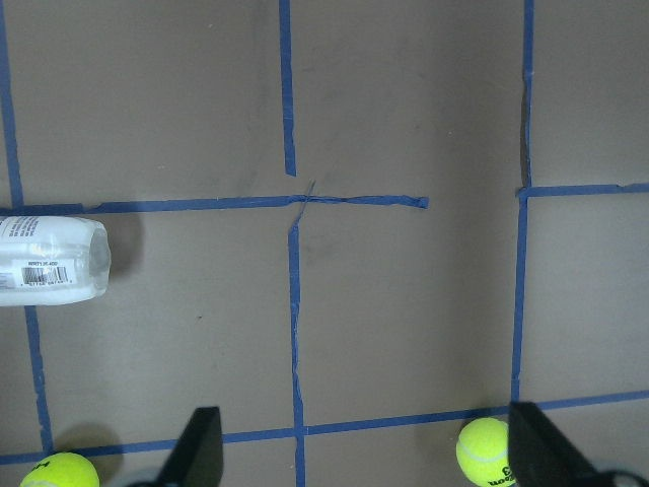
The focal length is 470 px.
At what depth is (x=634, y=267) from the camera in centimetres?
51.8

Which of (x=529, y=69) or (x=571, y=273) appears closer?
(x=529, y=69)

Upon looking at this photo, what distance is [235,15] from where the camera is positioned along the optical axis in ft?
1.387

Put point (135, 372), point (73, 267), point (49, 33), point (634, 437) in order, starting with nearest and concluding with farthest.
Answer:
point (73, 267), point (49, 33), point (135, 372), point (634, 437)

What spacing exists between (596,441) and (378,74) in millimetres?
481

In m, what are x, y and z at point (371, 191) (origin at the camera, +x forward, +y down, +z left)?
(0.464, -0.051, -0.044)

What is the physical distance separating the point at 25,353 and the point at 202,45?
33.1cm

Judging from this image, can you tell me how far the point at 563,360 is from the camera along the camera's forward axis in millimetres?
523

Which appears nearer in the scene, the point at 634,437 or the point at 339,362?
the point at 339,362

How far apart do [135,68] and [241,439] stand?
0.372m

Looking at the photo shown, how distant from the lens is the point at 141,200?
1.431 ft

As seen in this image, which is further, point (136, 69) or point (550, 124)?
point (550, 124)

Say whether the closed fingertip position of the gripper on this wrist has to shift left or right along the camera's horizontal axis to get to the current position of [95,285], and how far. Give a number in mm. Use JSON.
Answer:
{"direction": "left", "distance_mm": 207}

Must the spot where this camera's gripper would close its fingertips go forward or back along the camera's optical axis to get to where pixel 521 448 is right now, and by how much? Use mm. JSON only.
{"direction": "back", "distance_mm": 26}

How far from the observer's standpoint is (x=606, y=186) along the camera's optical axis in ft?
1.635

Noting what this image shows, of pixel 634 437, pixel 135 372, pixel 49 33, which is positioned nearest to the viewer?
pixel 49 33

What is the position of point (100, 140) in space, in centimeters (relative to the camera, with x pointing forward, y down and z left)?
(42.3, -9.2, 20.3)

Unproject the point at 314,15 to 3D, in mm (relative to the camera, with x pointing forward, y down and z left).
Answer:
(432, -209, 11)

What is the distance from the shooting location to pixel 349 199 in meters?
0.462

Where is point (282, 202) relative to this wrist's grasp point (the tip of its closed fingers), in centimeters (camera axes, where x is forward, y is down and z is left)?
(29.4, -9.7, 5.4)

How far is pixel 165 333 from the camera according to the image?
45.8 centimetres

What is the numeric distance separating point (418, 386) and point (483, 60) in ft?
1.108

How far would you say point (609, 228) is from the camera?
506mm

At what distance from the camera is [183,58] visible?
0.422 metres

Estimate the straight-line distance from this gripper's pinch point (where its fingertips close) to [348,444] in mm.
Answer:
375

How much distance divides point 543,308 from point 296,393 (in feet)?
0.913
